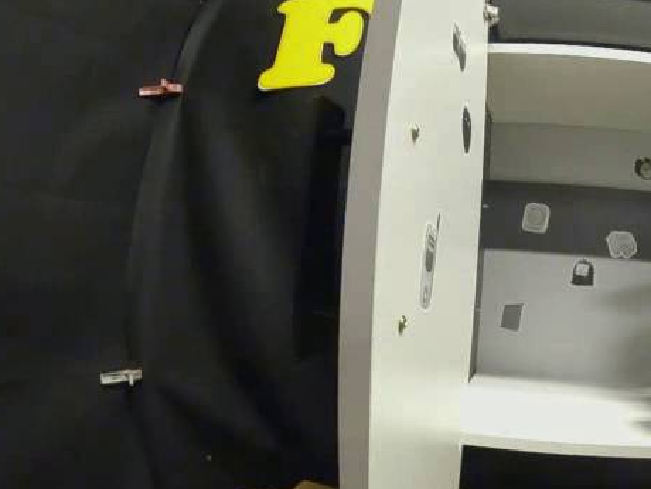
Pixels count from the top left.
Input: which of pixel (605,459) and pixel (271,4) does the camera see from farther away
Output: pixel (271,4)
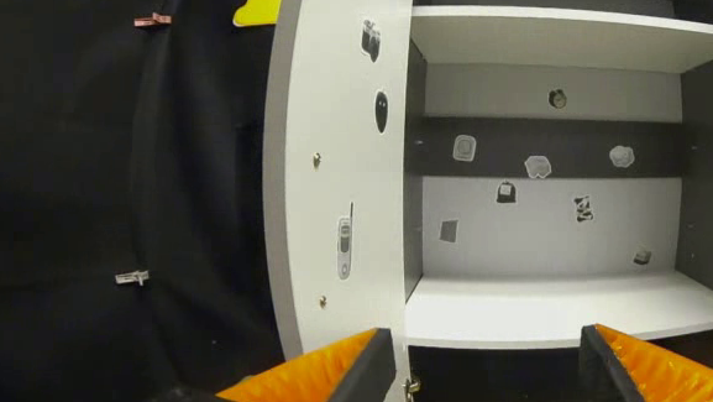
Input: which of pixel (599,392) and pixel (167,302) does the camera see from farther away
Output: pixel (167,302)
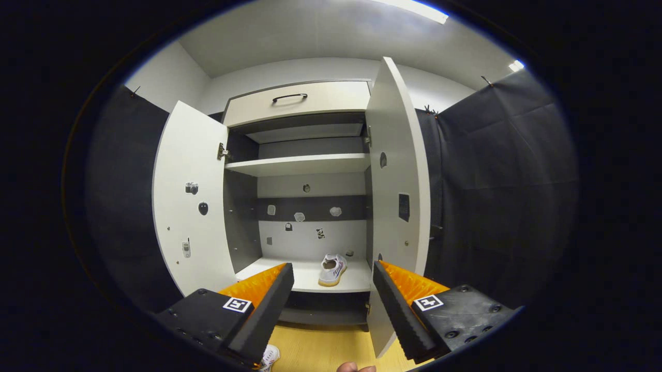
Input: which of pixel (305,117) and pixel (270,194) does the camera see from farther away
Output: pixel (270,194)
